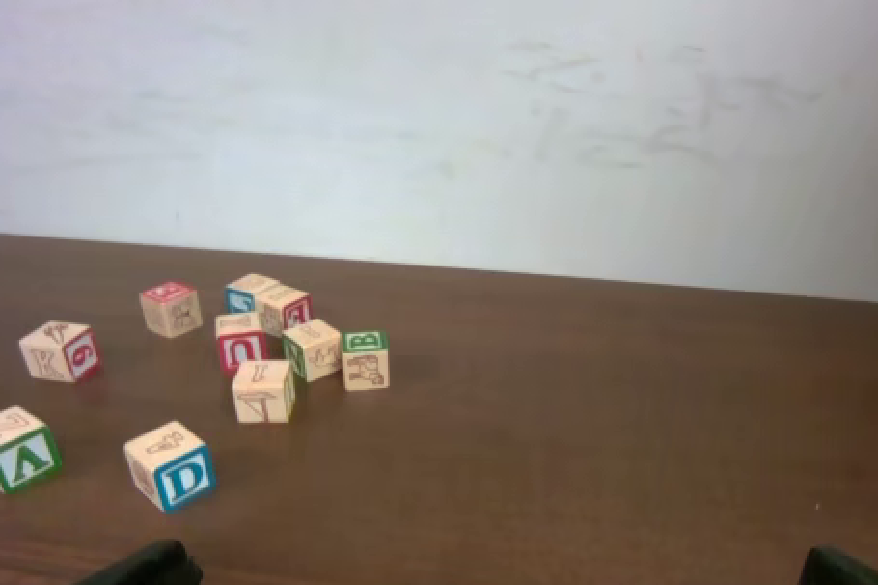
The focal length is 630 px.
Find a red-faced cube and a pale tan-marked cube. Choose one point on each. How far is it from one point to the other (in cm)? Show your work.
Red-faced cube: at (58, 348), depth ≈ 40.5 cm
Pale tan-marked cube: at (263, 394), depth ≈ 38.2 cm
Gap across the image ≈ 14.6 cm
Depth gap = 40.5 - 38.2 = 2.3 cm
Distance = sqrt(gap across the image^2 + depth gap^2) = sqrt(14.6^2 + 2.3^2) = 14.8 cm
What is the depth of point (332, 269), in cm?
61.0
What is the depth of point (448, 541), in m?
0.32
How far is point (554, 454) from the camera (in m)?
0.39
